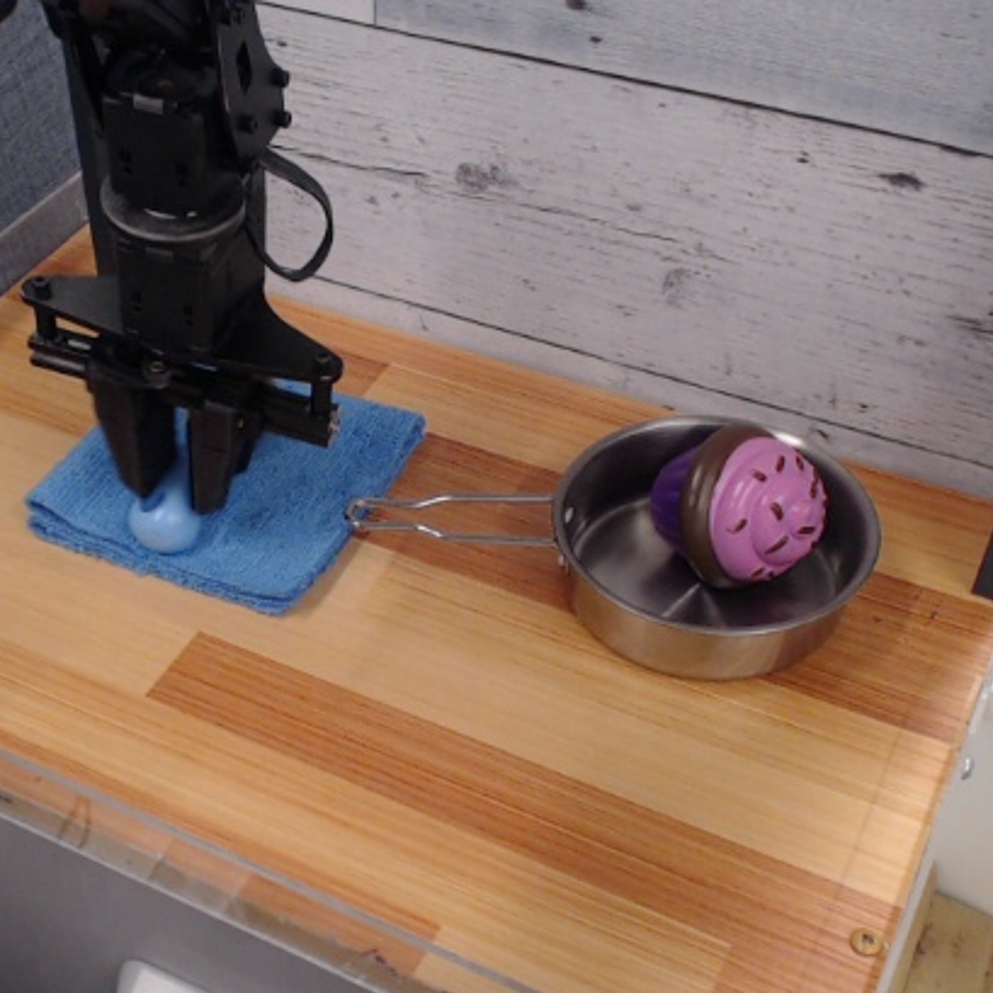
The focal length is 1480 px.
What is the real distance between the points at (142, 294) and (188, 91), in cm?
6.4
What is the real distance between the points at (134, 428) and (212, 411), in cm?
3.1
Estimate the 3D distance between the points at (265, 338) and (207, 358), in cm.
2.0
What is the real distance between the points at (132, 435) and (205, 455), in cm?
2.5
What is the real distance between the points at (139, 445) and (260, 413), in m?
0.044
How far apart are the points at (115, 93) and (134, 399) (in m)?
0.101
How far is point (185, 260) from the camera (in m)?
0.414
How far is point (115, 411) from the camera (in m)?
0.461
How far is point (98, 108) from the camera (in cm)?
39.8
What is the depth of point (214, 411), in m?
0.446
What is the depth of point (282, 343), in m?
0.444
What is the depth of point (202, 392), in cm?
45.4
